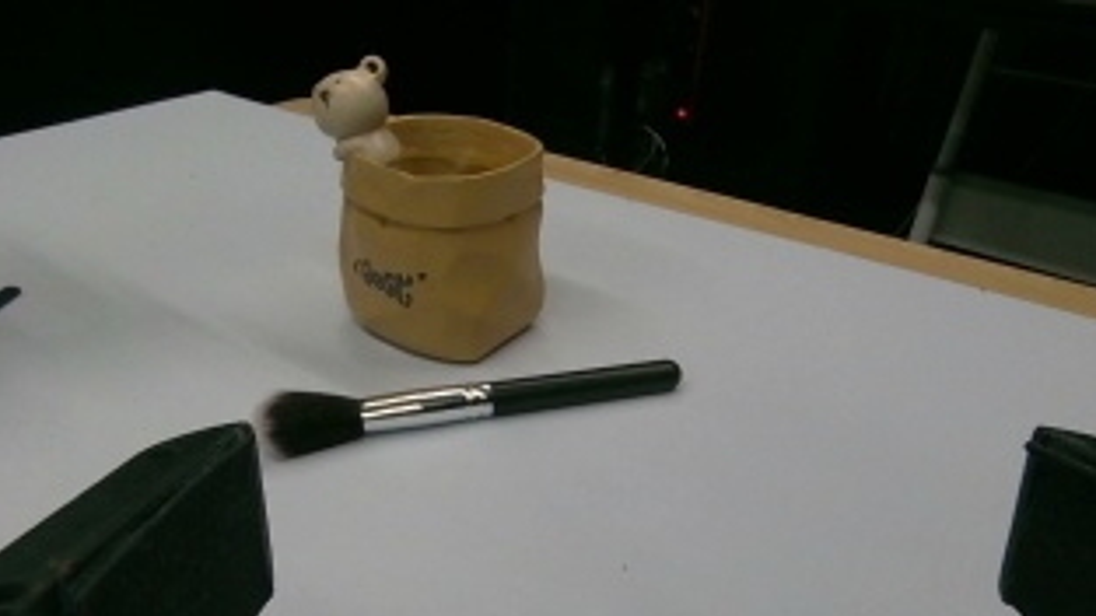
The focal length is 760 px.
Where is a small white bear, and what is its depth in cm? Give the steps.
Location: (348, 96)
Opposite edges: (318, 118), (387, 108)
Size in pixels = √((387 − 318)² + (118 − 108)²) = 70 px
Physical size ≈ 2.4 cm
Distance from the camera = focal length × physical size / size in pixels = 760 × 2.4 / 70 = 26.1 cm
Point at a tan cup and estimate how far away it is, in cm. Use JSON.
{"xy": [439, 218], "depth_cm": 26.7}
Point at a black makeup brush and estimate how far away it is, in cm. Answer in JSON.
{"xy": [313, 421], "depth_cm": 25.1}
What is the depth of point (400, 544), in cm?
22.6
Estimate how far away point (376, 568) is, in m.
0.22
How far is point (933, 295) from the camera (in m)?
0.37
